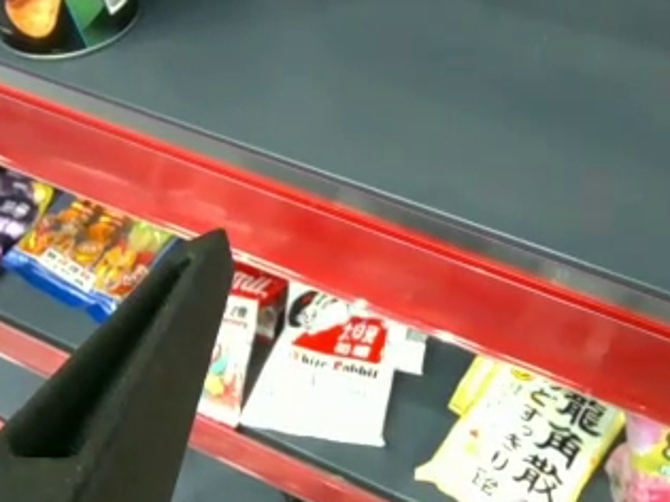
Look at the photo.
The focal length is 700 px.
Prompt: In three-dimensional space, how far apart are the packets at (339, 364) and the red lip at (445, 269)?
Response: 41.5 centimetres

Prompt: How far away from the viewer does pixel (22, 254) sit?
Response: 80.4 centimetres

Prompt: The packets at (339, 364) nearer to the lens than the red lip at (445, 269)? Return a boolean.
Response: False

